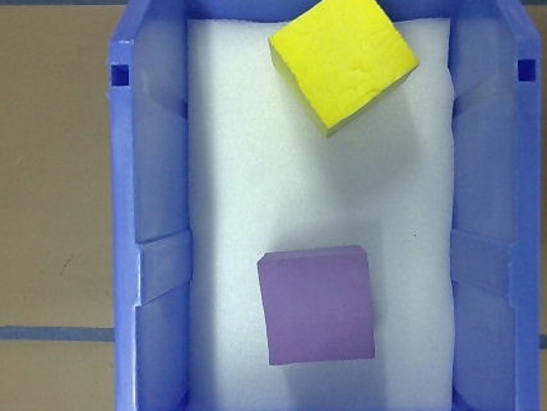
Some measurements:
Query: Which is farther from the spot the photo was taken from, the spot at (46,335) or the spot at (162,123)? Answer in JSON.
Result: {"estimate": "spot at (46,335)"}
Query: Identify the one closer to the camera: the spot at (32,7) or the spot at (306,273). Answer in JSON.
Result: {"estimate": "spot at (306,273)"}
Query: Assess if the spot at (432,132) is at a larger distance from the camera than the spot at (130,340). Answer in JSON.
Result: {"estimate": true}
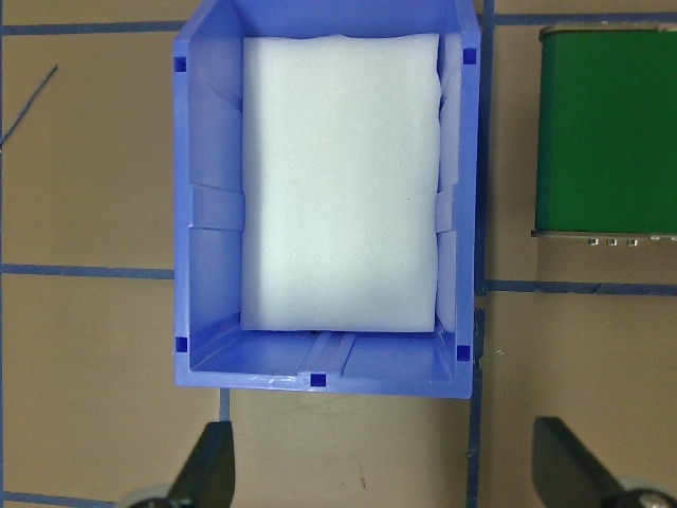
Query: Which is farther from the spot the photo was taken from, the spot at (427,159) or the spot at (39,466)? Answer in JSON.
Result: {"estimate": "spot at (39,466)"}
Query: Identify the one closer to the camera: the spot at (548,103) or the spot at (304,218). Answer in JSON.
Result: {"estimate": "spot at (548,103)"}
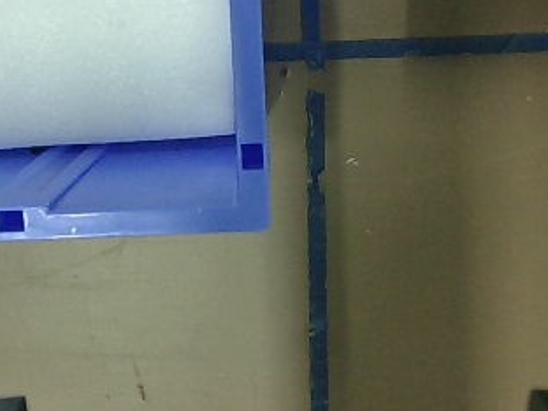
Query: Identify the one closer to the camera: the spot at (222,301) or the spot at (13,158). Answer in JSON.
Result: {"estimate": "spot at (13,158)"}
